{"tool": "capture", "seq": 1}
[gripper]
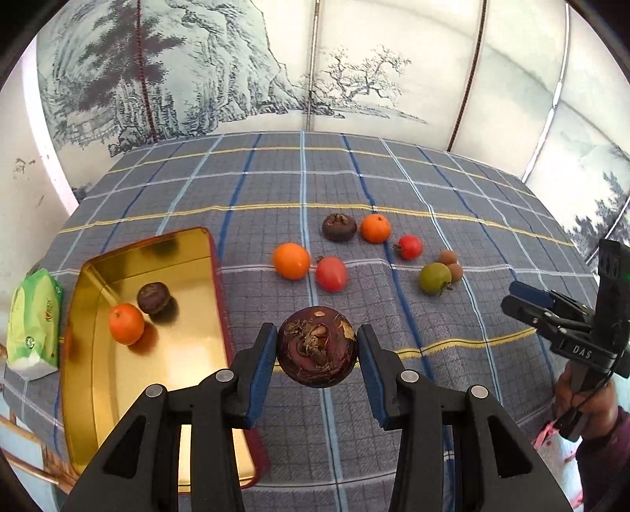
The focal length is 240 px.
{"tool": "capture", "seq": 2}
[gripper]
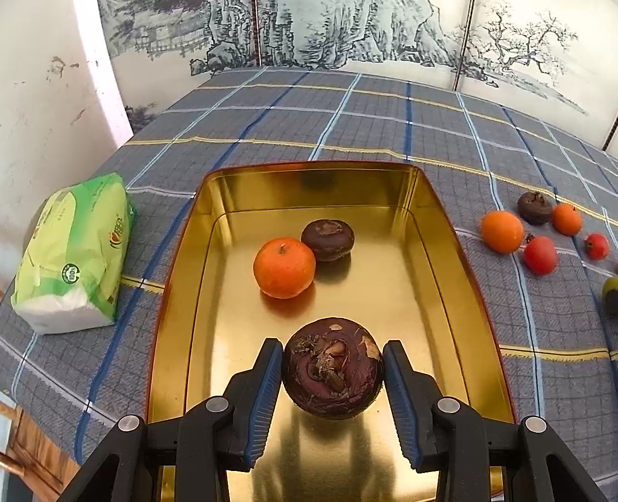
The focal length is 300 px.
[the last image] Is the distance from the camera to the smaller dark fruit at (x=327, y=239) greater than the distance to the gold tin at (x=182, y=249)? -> Yes.
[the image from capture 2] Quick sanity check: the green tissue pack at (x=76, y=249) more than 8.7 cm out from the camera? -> Yes.
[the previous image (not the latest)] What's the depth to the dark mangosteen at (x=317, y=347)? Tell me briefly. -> Estimated at 10.2 cm.
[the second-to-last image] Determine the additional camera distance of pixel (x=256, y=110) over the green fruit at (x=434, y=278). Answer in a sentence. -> My estimate is 34.4 cm.
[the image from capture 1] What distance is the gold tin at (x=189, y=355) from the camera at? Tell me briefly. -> Approximately 19.3 cm.
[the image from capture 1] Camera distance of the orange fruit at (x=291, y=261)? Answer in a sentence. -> It's about 23.6 cm away.
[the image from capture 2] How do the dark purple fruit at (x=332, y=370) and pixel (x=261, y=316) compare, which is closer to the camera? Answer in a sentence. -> It looks like the dark purple fruit at (x=332, y=370) is nearer.
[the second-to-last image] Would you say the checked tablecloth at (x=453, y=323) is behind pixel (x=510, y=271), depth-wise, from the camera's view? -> No.
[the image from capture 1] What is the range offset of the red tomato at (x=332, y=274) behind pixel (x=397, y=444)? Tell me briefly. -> Approximately 8.0 cm.
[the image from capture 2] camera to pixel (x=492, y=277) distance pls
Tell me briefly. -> Roughly 21.6 cm.
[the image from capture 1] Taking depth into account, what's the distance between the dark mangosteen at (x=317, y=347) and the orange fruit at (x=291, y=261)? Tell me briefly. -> About 14.2 cm apart.
